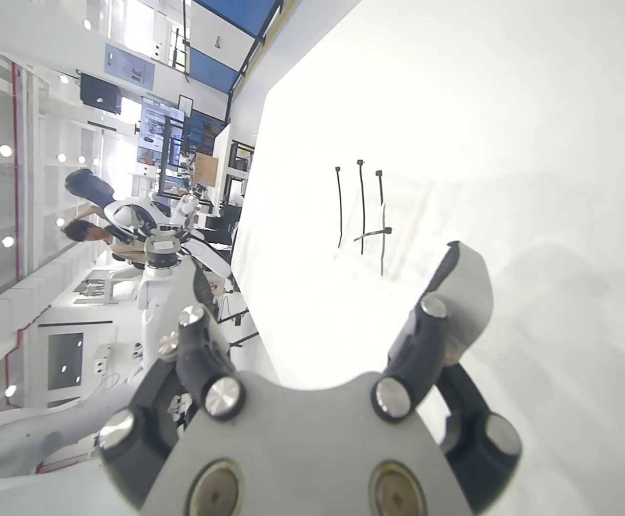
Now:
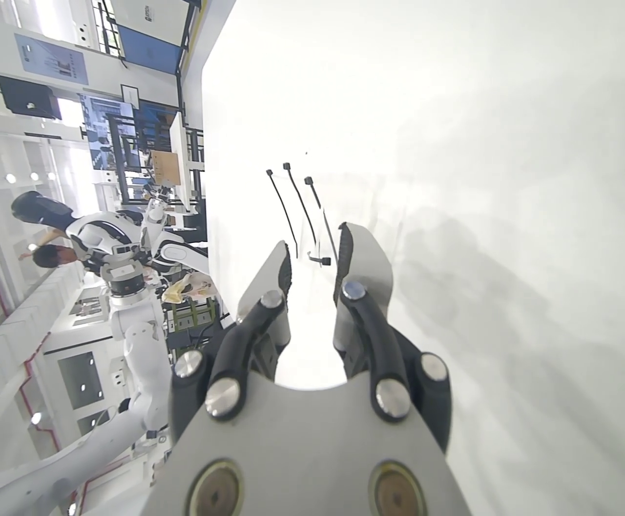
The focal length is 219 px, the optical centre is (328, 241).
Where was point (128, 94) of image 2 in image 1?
[183, 103]
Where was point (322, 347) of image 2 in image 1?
[353, 326]
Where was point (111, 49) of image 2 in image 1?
[177, 65]
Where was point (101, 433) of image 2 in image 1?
[99, 397]
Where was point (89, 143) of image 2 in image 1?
[139, 139]
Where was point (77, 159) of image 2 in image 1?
[123, 151]
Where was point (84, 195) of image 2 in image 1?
[119, 183]
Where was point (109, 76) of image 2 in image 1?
[171, 87]
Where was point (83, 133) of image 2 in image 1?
[136, 129]
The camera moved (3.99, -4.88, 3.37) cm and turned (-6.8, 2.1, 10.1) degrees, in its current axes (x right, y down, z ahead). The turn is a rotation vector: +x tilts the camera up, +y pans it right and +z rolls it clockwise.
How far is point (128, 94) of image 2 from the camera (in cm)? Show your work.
Match in image 1: (183, 103)
Lens distortion: small
Without the rotation = (183, 103) rotated by (6.8, -2.1, -10.1) degrees = (131, 92)
Shift in x = 131 - 128 = 3 px, too small to triangulate
Estimated depth ≈ 374.5 cm
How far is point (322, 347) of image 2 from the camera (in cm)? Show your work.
Match in image 1: (353, 326)
Lens distortion: small
Without the rotation = (353, 326) rotated by (6.8, -2.1, -10.1) degrees = (356, 292)
Shift in y = 292 - 347 = -55 px
Pixels from centre = 292 - 241 = 51 px
Depth = (focal length * move down - pixels from centre * move ahead) / shift = (219 * (-4.88) - 51 * 3.37) / (-55) = (-1068.72 - 171.87) / (-55) = -1240.59 / (-55) = 22.6 cm
